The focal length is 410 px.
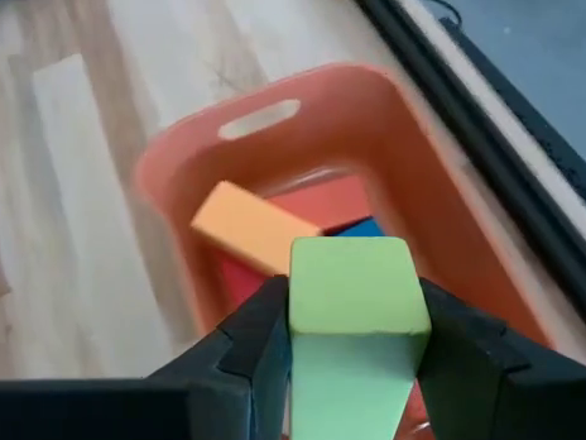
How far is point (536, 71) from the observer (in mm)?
1141

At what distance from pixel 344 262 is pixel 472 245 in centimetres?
11.7

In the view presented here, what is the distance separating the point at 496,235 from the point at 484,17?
4.165ft

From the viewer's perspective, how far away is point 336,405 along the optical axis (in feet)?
0.317

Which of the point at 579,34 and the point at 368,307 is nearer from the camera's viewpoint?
the point at 368,307

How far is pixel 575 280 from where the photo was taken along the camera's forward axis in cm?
22.0

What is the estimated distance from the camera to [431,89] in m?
0.284

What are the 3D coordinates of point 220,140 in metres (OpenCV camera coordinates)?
(-0.041, -0.045, 0.236)

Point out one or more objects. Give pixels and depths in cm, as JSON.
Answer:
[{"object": "pale green block", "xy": [354, 297], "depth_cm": 8.6}, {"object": "tray", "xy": [279, 114], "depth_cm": 24.3}, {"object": "black frame rail", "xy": [507, 158], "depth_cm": 25.1}]

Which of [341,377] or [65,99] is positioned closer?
[341,377]

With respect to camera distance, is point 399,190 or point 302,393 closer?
point 302,393

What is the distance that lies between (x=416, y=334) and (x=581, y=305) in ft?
0.662

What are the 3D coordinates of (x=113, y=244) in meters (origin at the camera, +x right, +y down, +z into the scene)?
(-0.124, 0.017, 0.286)

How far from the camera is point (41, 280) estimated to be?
28.3cm

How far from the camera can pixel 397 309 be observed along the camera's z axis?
0.274 feet

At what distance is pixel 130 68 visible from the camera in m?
0.346

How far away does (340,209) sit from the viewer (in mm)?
242

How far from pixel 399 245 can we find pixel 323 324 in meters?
0.032
